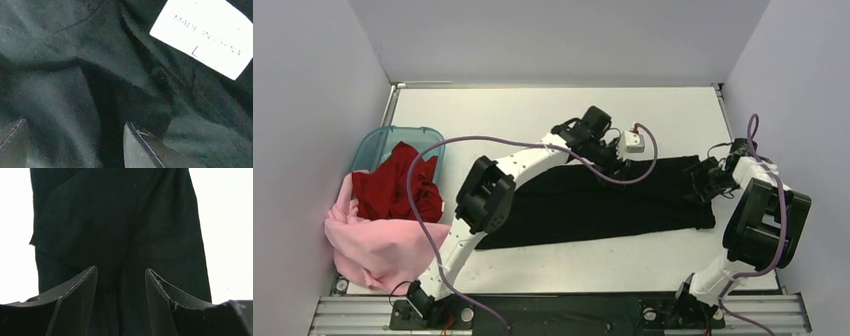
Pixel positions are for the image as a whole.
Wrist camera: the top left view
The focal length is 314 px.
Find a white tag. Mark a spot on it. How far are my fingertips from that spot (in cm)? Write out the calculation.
Where the fingertips would meet: pixel (75, 126), depth ≈ 14.9 cm
White tag: pixel (208, 23), depth ≈ 9.5 cm
Forward = object depth − fingertip depth = 9.5 − 14.9 = -5.4 cm
Right of the fingertips ≈ 4.2 cm
Down from the fingertips ≈ -3.8 cm
Straight-line distance = √(forward² + right² + down²) = √((-5.4)² + 4.2² + (-3.8)²) = 7.8 cm
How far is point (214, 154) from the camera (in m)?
0.161
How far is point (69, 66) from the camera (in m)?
0.148
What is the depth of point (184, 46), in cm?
10.0
